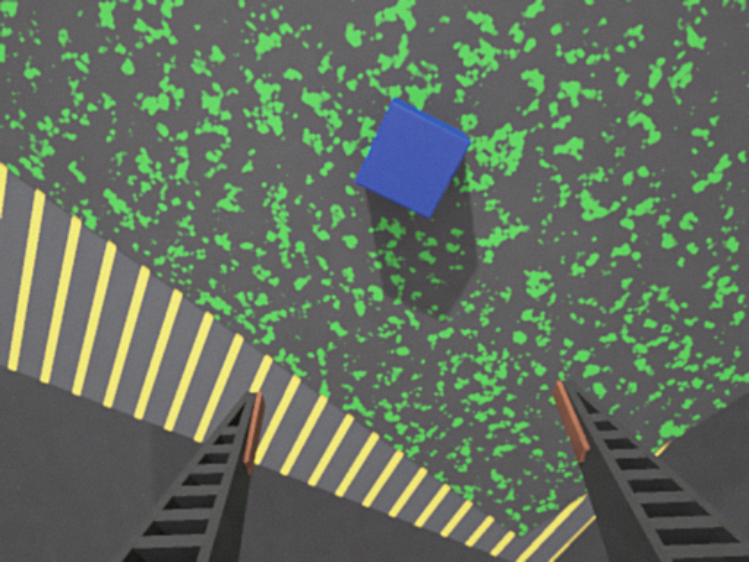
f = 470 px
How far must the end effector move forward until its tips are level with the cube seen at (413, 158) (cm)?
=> 9.8 cm ahead.
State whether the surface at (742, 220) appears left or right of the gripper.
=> For the surface at (742, 220), it's right.
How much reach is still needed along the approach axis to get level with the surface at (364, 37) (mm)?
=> 148 mm from the fingertips.
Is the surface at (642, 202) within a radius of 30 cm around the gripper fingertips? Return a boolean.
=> true
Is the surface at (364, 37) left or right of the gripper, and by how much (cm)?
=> Maybe 1.2 cm to the left.
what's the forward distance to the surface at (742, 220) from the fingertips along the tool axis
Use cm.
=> Approximately 11.2 cm.
